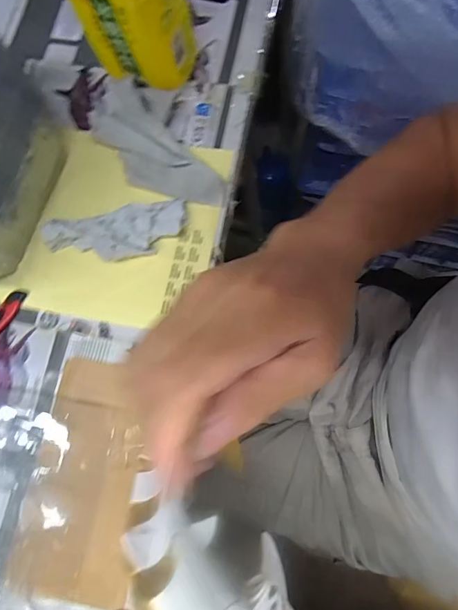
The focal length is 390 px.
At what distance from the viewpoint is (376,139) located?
1.727 ft

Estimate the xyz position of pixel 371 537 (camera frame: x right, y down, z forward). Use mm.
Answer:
(172, 278, 450)

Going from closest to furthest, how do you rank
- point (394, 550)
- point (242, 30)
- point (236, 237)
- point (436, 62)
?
1. point (436, 62)
2. point (394, 550)
3. point (242, 30)
4. point (236, 237)

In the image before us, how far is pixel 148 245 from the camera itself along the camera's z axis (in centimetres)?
41.3

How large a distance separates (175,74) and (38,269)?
9.86 inches

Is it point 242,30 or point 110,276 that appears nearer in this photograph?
point 110,276

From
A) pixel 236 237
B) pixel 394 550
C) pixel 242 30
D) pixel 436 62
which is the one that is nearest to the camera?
pixel 436 62

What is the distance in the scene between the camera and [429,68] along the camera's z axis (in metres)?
0.400

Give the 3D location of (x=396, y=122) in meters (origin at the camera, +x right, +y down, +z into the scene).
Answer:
(0.214, -0.230, 0.484)

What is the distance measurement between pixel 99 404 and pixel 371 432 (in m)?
0.312

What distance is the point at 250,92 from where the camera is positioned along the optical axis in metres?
0.451

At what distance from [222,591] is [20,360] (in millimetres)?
309

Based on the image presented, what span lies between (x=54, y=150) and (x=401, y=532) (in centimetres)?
57.0

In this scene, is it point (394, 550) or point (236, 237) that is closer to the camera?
point (394, 550)

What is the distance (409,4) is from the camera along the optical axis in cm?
35.2

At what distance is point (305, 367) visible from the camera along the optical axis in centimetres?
17.7

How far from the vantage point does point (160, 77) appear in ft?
1.414

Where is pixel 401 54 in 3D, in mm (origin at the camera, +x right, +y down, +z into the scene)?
(180, -260, 400)

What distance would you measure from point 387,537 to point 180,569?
0.346 m

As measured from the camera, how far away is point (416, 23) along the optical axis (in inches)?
14.29

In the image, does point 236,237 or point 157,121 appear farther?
point 236,237

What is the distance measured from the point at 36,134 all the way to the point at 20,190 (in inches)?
2.28

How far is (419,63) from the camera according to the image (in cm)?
39.8
